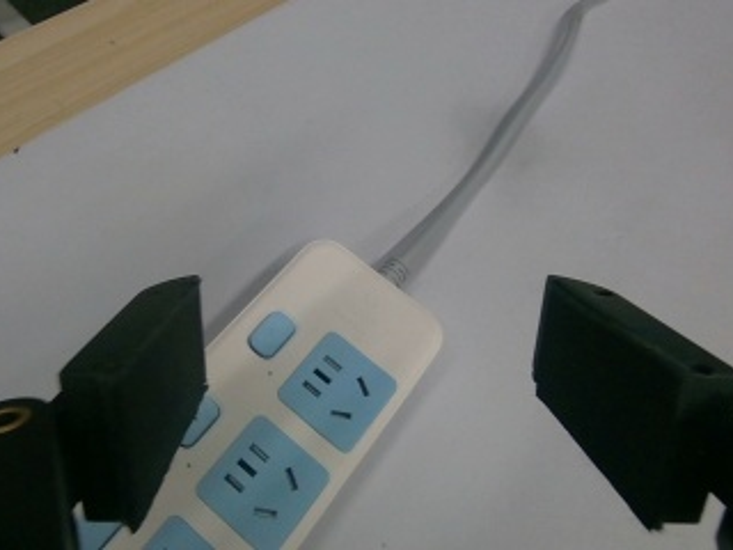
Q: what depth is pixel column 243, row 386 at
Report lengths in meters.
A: 0.180 meters
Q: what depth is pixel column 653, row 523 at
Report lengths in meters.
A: 0.076 meters
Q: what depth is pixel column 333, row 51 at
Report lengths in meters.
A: 0.298 meters
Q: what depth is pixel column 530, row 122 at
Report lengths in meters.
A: 0.306 meters
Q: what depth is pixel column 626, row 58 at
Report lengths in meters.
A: 0.346 meters
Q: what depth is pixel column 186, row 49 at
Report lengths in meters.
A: 0.302 meters
